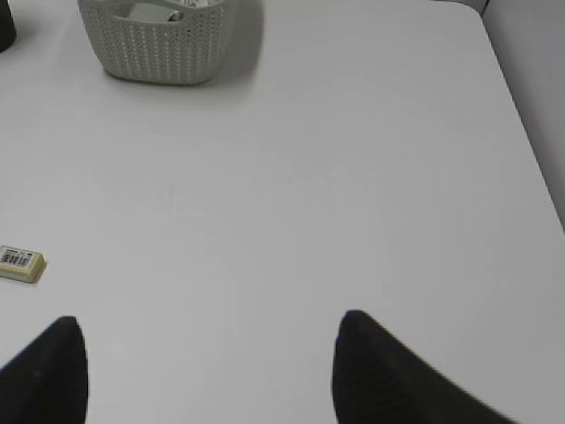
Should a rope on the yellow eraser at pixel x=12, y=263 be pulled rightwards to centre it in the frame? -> yes
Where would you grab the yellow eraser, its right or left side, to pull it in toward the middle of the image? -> right
